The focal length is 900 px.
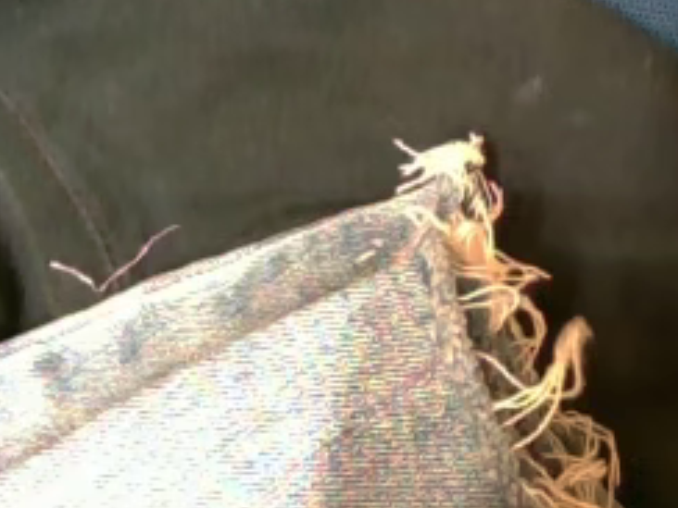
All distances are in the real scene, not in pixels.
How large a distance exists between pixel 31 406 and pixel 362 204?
72mm

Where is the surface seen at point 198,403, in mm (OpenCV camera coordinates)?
(-22, 25, 158)

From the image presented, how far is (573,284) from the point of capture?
0.154 m

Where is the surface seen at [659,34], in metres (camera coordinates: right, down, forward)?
(0.052, -0.036, 0.139)

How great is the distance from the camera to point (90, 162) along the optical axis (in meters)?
0.183

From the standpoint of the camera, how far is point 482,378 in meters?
0.144

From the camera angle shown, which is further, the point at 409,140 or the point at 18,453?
the point at 18,453

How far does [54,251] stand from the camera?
0.193 metres

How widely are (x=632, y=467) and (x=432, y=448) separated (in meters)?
0.036

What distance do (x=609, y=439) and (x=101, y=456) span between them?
0.283 feet

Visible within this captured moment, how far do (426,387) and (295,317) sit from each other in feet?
0.079

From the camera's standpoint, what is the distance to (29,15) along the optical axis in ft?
0.569

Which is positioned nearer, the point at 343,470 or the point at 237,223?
the point at 343,470

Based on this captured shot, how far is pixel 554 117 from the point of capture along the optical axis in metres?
0.145

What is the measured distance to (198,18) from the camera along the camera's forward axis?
16.7 cm

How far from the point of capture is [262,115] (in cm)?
16.9

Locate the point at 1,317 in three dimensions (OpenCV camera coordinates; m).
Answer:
(-0.065, 0.013, 0.197)

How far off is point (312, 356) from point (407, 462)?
23 millimetres

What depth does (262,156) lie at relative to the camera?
0.562 feet

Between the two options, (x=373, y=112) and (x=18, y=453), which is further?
(x=18, y=453)

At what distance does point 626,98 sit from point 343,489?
78 mm
